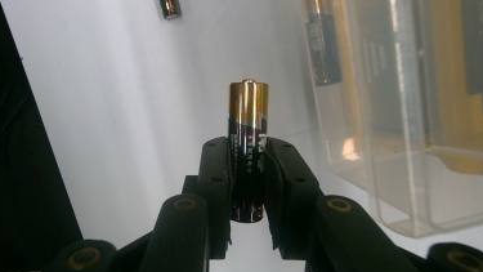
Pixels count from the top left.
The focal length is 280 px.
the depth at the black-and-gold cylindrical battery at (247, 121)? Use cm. 9.8 cm
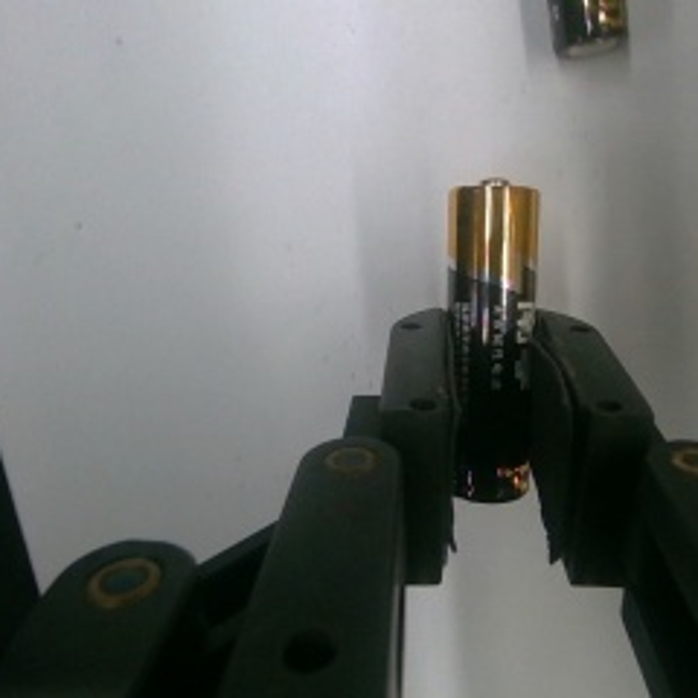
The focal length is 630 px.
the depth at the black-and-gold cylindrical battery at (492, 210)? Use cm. 9.6 cm
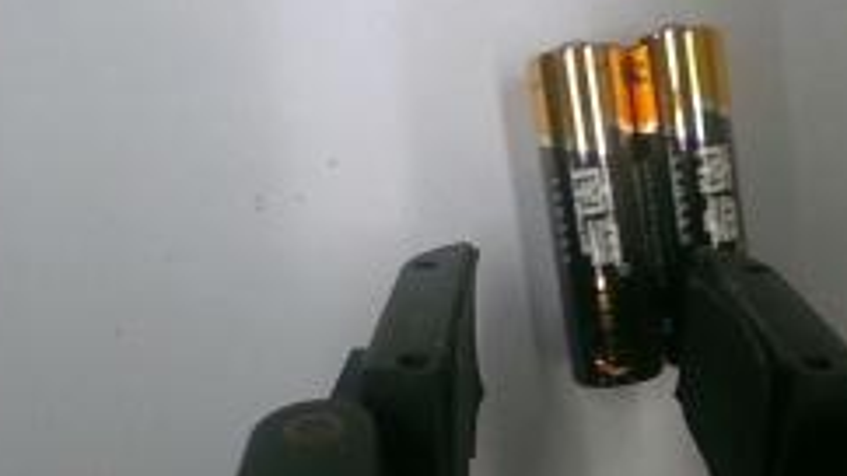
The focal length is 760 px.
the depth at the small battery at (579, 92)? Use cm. 10.7 cm
